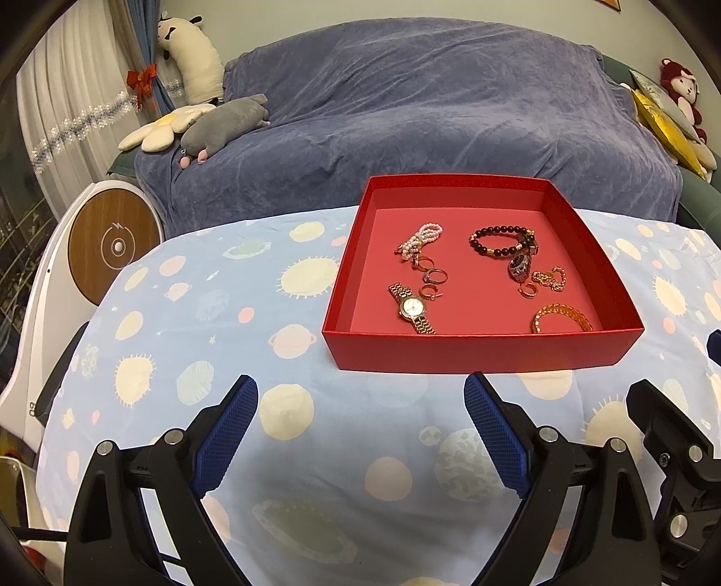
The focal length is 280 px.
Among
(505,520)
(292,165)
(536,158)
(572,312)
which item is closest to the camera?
(505,520)

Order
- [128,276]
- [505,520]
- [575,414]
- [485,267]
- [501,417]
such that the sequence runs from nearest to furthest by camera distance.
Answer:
[501,417] → [505,520] → [575,414] → [485,267] → [128,276]

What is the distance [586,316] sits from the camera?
7.75 inches

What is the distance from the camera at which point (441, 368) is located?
18.6 centimetres

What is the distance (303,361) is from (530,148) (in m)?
0.828

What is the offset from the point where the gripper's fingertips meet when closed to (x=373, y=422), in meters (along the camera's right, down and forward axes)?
(0.008, 0.046, 0.047)

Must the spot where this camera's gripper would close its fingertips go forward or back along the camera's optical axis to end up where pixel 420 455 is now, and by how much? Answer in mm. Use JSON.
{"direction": "forward", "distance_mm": 26}

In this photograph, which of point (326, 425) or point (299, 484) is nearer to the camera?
point (299, 484)

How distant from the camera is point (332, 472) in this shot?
0.514 ft

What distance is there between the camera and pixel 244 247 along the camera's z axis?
1.168 ft

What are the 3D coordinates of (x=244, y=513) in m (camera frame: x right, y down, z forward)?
(-0.081, 0.144, 0.138)

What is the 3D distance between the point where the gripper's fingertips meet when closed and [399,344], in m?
0.047

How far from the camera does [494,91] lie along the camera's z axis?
0.785 meters

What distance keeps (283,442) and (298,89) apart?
1415mm

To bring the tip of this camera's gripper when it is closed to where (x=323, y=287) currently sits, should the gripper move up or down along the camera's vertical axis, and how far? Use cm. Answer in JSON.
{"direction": "up", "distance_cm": 5.0}

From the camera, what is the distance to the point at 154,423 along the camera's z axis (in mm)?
189

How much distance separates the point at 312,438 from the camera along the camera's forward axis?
6.88 inches

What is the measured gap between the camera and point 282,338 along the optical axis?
23.9 centimetres

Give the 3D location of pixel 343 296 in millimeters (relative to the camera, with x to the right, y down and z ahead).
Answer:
(-15, -5, 217)

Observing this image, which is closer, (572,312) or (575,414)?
(575,414)

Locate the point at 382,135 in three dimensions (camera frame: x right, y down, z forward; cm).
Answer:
(5.7, -48.1, 69.8)

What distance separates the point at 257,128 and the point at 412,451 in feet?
4.288

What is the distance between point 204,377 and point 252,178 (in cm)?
78.6

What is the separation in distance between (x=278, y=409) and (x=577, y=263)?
32.0 cm

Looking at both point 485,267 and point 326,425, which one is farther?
point 485,267

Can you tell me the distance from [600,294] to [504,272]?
103 mm

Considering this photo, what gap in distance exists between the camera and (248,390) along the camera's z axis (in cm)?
9.6
